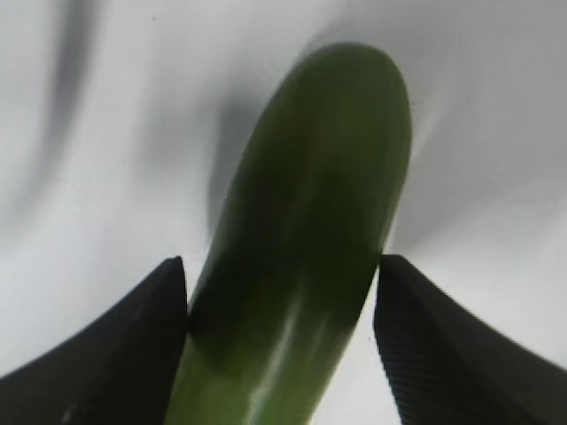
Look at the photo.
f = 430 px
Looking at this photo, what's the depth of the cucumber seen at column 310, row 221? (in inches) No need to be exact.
I'd say 4 in.

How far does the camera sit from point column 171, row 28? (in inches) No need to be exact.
That's 5 in.

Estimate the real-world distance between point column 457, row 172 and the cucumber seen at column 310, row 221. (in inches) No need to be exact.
Looks like 2 in.

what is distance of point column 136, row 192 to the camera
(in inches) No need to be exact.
6 in from the camera.

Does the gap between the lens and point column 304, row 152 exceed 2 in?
Yes.

